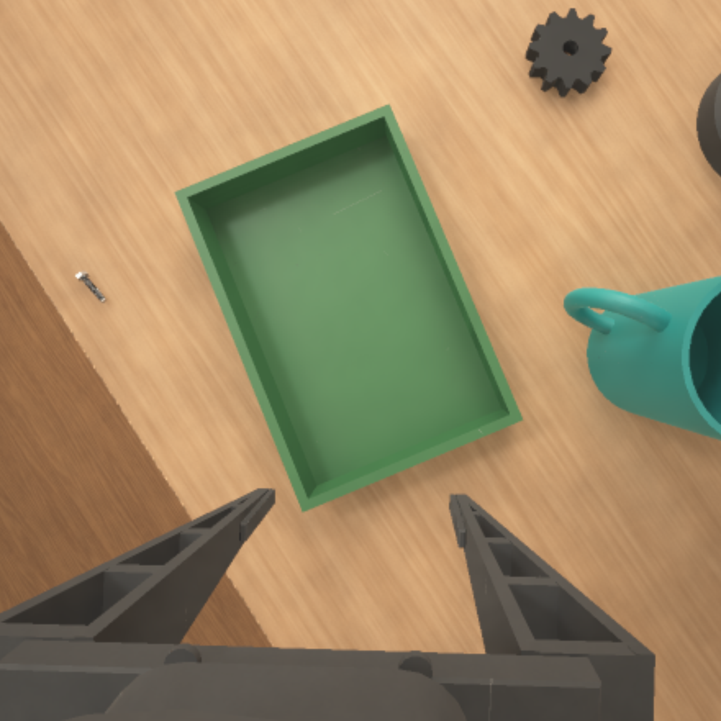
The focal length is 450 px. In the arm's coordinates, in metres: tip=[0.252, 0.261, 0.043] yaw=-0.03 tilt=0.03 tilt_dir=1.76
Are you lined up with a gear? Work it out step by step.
Gear: at (574, 43)
Spot straight below the gripper: (381, 434)
Gap right in the picture ~ 0.114 m
Gap up in the picture ~ 0.249 m
Picture right, in the arm's axes = (cos(yaw), sin(yaw)) = (cos(-0.03), sin(-0.03)) = (1.000, -0.030)
Picture up, in the arm's axes = (-sin(yaw), cos(yaw)) = (0.030, 1.000)
Move = gap right * picture right + gap up * picture up = 0.114 * (1.000, -0.030) + 0.249 * (0.030, 1.000) = (0.121, 0.246) m
Target = tip + move = (0.252, 0.261) + (0.121, 0.246) = (0.373, 0.507) m
Distance to move = sqrt(0.121**2 + 0.246**2) = 0.274 m
Lined up (within 0.02 m)? 0.274 >= 0.02, so no
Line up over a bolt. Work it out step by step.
Bolt: at (90, 285)
Spot straight below the gripper: (381, 434)
Gap right in the picture ~ -0.186 m
Gap up in the picture ~ 0.087 m
Picture right, in the arm's axes = (cos(yaw), sin(yaw)) = (cos(-0.03), sin(-0.03)) = (1.000, -0.030)
Picture up, in the arm's axes = (-sin(yaw), cos(yaw)) = (0.030, 1.000)
Move = gap right * picture right + gap up * picture up = -0.186 * (1.000, -0.030) + 0.087 * (0.030, 1.000) = (-0.183, 0.093) m
Target = tip + move = (0.252, 0.261) + (-0.183, 0.093) = (0.069, 0.354) m
Distance to move = sqrt((-0.183)**2 + 0.093**2) = 0.205 m
Lined up to begin with (within 0.02 m)? 0.205 >= 0.02, so no
